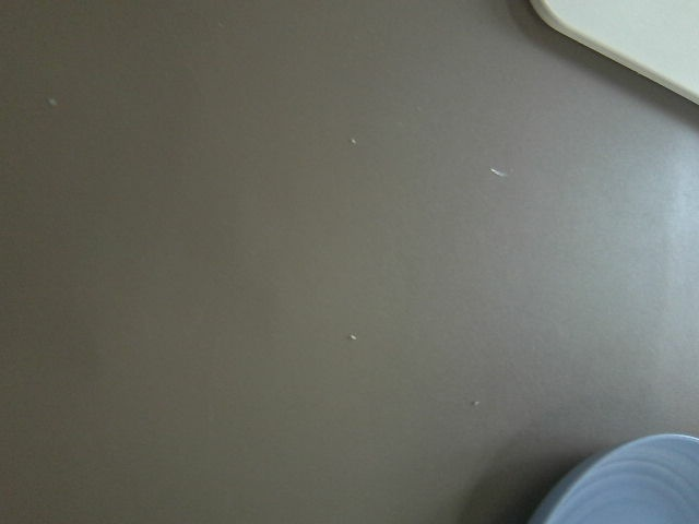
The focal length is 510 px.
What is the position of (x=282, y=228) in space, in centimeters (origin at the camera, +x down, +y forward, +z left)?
(-1.7, 24.0, 3.2)

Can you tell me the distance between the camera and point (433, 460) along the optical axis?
0.265m

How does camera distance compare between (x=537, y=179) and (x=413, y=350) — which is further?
(x=537, y=179)

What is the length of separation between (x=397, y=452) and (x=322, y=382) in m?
0.055

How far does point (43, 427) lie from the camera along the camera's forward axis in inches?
7.87

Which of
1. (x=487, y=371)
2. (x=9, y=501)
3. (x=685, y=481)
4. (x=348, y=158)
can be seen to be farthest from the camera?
(x=685, y=481)

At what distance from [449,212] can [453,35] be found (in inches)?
3.89

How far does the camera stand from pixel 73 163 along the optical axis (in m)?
0.209

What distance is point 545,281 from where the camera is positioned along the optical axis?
298mm

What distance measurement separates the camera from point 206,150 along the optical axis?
0.748ft

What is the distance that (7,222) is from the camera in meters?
0.199

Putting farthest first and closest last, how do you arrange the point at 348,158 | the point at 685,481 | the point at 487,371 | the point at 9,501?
the point at 685,481 → the point at 487,371 → the point at 348,158 → the point at 9,501

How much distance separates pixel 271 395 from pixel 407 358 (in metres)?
0.073

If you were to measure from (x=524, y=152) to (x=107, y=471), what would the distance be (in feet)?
0.873

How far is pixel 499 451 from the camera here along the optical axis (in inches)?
11.04

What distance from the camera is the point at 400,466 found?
25.7 cm

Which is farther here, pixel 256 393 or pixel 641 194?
pixel 641 194

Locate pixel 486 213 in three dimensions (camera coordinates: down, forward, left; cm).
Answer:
(-2.9, 28.4, -7.6)

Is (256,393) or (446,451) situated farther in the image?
(446,451)

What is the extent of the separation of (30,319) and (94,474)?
2.67 inches

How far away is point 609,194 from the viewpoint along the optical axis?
0.320 m

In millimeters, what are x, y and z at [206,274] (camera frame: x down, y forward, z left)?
(4, 226, 64)

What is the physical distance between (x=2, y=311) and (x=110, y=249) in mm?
46
